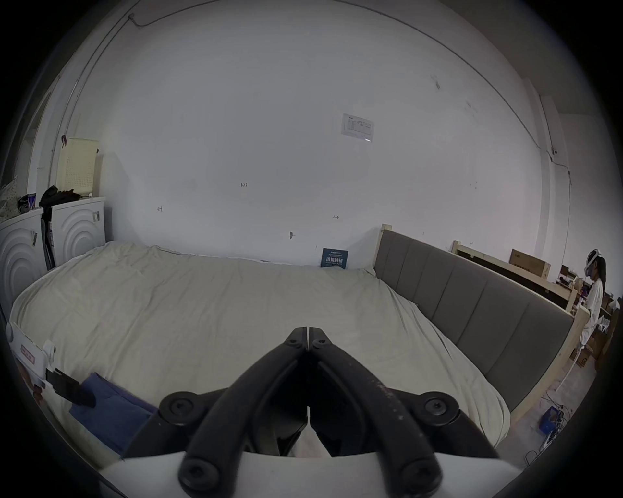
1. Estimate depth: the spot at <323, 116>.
approx. 1.004m
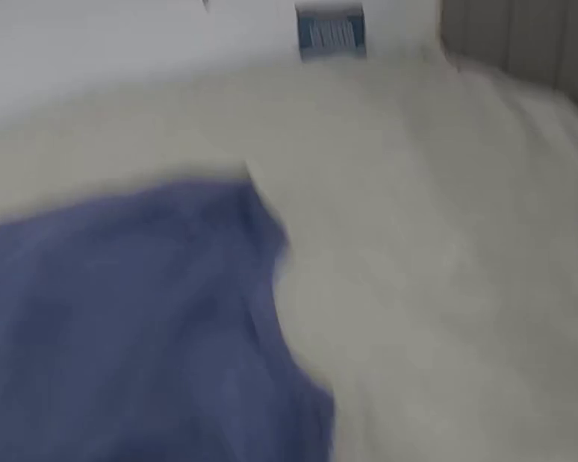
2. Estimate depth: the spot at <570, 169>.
approx. 0.476m
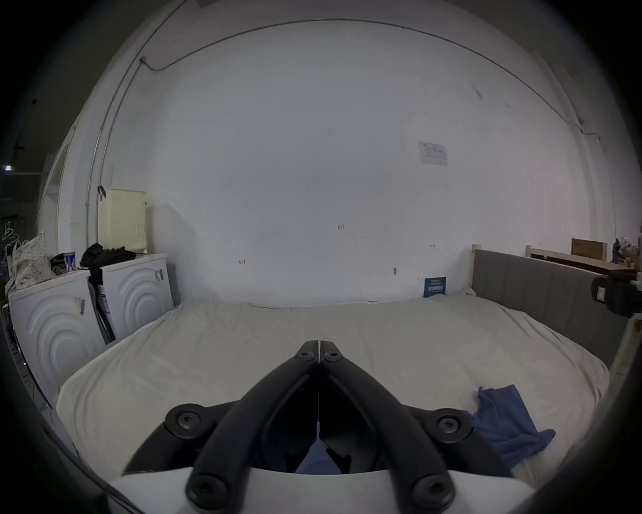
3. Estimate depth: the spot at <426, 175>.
approx. 1.068m
